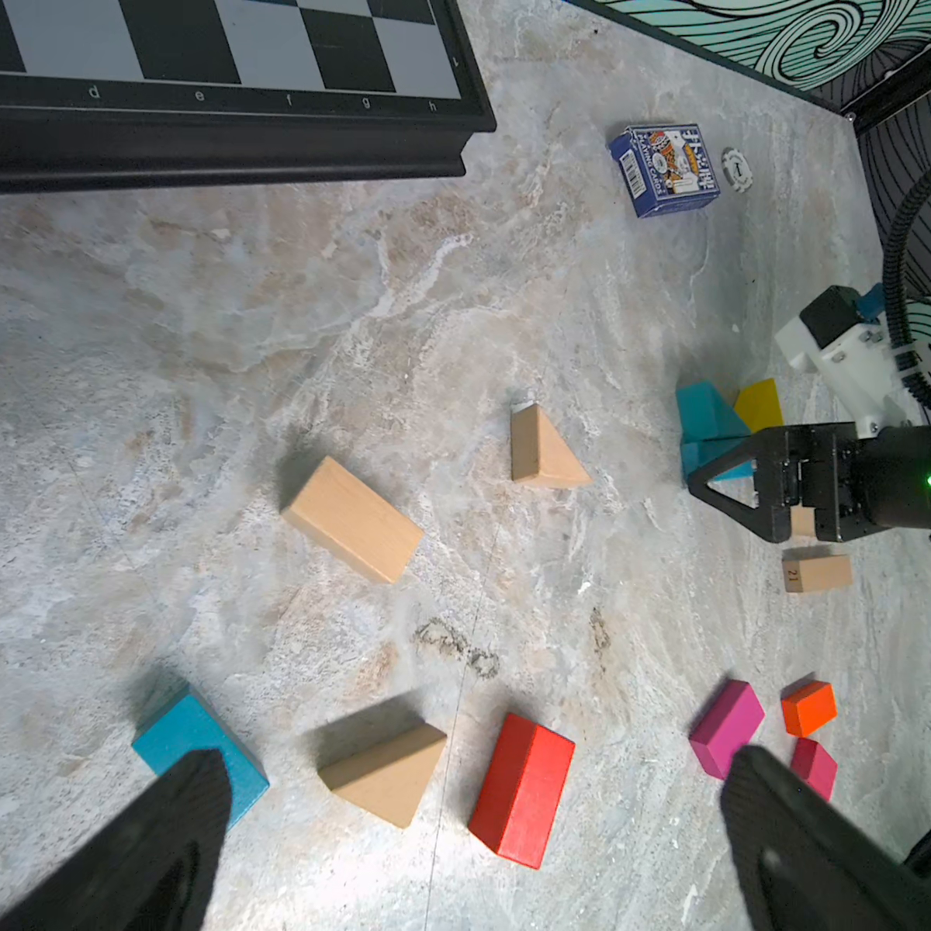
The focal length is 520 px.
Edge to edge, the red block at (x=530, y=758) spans 1.5 inches.
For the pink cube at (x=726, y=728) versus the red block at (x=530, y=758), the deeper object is the pink cube.
